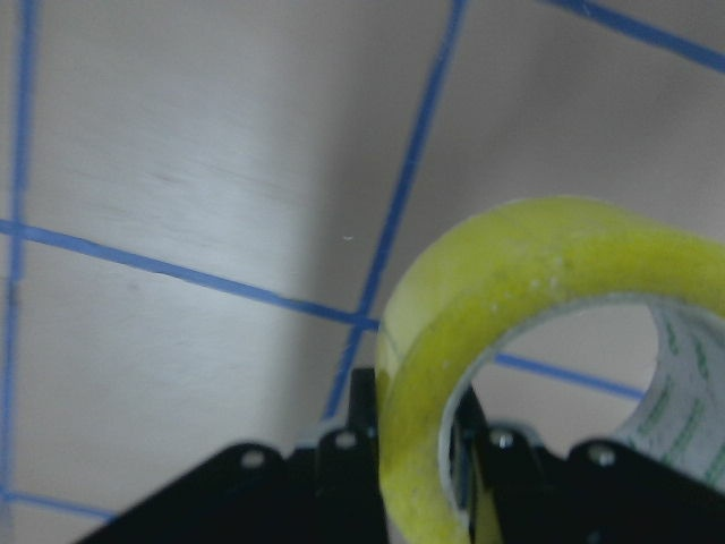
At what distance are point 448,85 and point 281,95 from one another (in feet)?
0.32

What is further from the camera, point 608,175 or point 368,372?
point 608,175

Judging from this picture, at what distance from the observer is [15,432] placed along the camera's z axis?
389 mm

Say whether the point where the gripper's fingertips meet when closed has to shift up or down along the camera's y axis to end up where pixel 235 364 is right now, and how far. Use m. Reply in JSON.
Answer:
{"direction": "down", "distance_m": 0.028}

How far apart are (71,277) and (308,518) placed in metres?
0.33

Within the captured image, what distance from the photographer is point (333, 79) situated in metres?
0.31

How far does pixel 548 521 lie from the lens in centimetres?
8.0

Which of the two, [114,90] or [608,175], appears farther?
[608,175]

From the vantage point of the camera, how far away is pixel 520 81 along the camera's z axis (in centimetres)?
31.2

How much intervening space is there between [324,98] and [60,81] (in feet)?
0.50

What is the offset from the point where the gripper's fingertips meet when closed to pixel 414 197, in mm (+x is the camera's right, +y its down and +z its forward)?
(15, -84, 176)

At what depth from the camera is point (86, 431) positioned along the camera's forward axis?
0.39 meters

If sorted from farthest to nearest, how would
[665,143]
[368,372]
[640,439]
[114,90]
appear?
[665,143] > [114,90] > [640,439] > [368,372]

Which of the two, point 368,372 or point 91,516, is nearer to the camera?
point 368,372

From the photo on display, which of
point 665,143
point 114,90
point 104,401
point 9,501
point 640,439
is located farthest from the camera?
point 9,501

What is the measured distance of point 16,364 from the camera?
0.37 metres

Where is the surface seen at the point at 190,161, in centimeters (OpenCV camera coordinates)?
(-11.0, -6.6, 32.3)

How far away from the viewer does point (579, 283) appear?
0.12 m

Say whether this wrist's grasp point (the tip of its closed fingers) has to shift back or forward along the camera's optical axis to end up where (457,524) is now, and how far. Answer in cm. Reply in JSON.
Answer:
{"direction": "back", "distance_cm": 2.5}

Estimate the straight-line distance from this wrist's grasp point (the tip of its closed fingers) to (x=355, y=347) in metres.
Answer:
0.21

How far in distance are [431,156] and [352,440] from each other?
9.56 inches

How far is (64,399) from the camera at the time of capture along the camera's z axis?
381mm

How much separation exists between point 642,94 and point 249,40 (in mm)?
234

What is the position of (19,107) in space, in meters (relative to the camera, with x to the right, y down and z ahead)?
(-0.206, -0.095, 0.308)

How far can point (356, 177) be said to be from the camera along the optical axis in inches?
12.98

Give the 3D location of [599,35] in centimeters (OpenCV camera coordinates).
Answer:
(13.1, -13.5, 30.5)

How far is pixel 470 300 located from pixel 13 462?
1.402 feet
